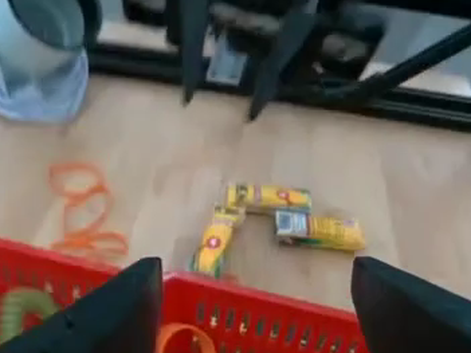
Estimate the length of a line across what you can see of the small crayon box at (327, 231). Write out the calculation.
True size ≈ 9.2 cm
Edges: (276, 226), (363, 236)
Size in pixels = √((363 - 276)² + (236 - 226)²) = 88 px
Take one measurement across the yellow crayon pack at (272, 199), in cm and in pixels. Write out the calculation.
True size ≈ 9.2 cm
Edges: (227, 197), (310, 201)
Size in pixels = √((310 - 227)² + (201 - 197)²) = 83 px
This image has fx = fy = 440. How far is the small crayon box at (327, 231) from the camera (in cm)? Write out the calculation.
Depth = focal length · true size / size in pixels = 440 · 9.2 / 88 = 46.0 cm
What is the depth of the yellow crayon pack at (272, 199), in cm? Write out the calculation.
Depth = focal length · true size / size in pixels = 440 · 9.2 / 83 = 48.8 cm
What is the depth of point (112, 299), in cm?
7.9
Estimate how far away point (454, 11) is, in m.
0.874
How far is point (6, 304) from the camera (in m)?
0.190
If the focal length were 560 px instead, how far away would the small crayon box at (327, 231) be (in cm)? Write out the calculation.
Depth = focal length · true size / size in pixels = 560 · 9.2 / 88 = 58.5 cm
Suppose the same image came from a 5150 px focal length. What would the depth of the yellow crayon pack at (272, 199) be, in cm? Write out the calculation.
Depth = focal length · true size / size in pixels = 5150 · 9.2 / 83 = 570.8 cm
